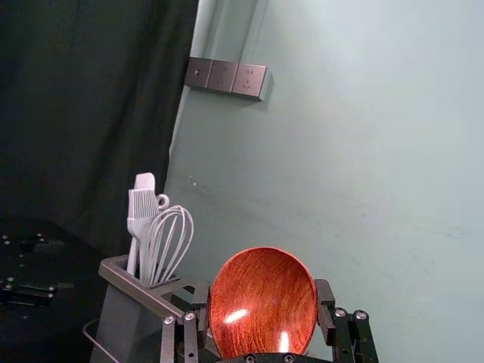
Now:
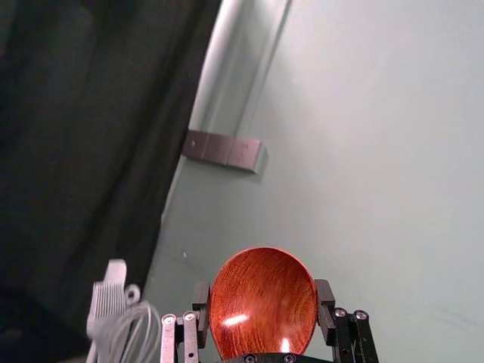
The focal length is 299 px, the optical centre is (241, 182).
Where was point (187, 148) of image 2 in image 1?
[190, 77]
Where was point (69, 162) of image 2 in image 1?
[73, 94]
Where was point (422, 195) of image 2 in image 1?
[429, 115]
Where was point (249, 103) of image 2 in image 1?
[253, 25]
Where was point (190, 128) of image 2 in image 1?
[192, 55]
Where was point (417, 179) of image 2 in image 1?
[425, 99]
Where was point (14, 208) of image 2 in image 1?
[27, 141]
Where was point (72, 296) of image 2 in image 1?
[92, 225]
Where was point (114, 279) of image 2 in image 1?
[145, 188]
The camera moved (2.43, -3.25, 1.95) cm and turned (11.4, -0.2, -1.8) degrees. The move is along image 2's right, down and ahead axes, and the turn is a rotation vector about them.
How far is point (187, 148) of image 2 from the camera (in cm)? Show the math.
In image 1: (190, 77)
Lens distortion: small
With the camera's turn undone = (190, 77) rotated by (-11.4, 0.2, 1.8) degrees = (196, 139)
Shift in x = 196 - 187 = 9 px, too small to triangulate
Estimated depth ≈ 92.9 cm
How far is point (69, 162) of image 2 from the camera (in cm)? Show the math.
In image 1: (73, 94)
Lens distortion: small
With the camera's turn undone = (73, 94) rotated by (-11.4, 0.2, 1.8) degrees = (83, 151)
Shift in x = 83 - 69 = 14 px
Pixels from centre = 83 - 241 = -158 px
Depth = (focal length · move right - pixels from centre · move ahead) / shift = (299 · 2.43 - (-158) · 1.95) / 14 = (726.57 - (-308.1)) / 14 = 1034.67 / 14 = 73.9 cm
